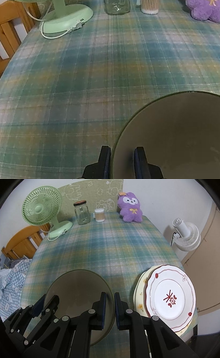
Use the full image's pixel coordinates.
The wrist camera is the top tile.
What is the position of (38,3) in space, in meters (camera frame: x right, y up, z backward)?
(-0.282, 0.344, -0.542)

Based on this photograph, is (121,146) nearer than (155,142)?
Yes

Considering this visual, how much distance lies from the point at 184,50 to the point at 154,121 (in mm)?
259

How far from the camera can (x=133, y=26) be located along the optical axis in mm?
406

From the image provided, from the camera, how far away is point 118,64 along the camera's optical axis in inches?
12.19

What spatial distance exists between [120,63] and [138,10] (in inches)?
10.61

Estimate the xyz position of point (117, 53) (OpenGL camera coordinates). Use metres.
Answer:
(0.016, 0.074, -0.333)

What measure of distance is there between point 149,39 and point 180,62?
9.4 centimetres

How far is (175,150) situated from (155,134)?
2.8 cm

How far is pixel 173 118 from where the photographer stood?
0.13m

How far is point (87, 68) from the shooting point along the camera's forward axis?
313 millimetres

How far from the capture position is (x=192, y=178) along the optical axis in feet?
0.40

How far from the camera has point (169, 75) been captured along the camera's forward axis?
0.28 meters

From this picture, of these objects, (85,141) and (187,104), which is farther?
(85,141)

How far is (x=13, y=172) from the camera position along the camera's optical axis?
0.19 metres

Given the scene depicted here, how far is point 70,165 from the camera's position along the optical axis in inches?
7.71

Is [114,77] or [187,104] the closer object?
[187,104]
